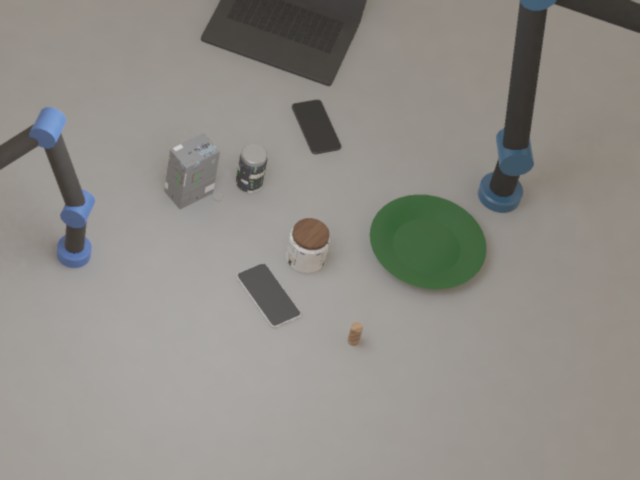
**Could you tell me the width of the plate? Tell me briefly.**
Somewhere near 0.26 m.

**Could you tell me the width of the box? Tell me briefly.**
Somewhere near 0.11 m.

